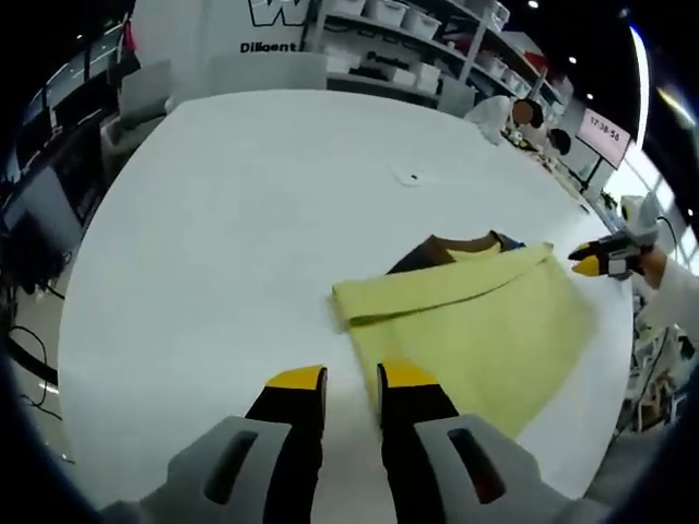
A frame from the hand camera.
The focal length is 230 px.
1. Estimate depth: point (461, 97). I need it in cm.
150.2
2. Estimate depth: point (446, 108). I need it in cm.
154.5
3. Estimate depth: point (495, 372). I need it in cm.
15.9
4. Estimate depth: point (234, 283). I need it in cm.
16.5
